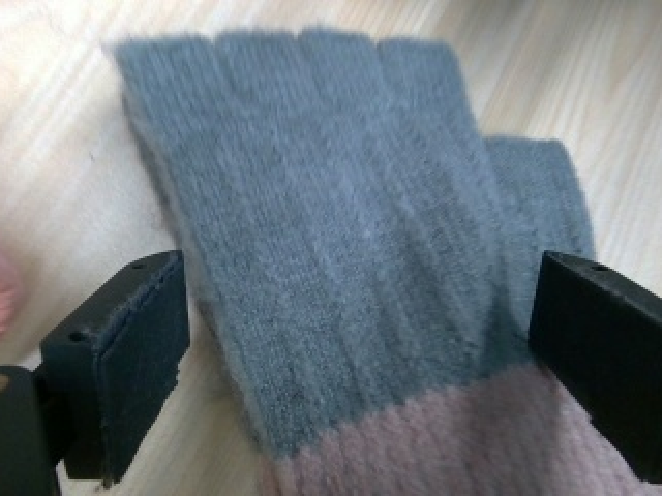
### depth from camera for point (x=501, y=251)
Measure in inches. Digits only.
4.3

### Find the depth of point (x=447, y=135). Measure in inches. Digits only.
4.7

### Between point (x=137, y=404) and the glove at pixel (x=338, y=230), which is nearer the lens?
point (x=137, y=404)

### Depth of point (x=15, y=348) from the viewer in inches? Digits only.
4.2

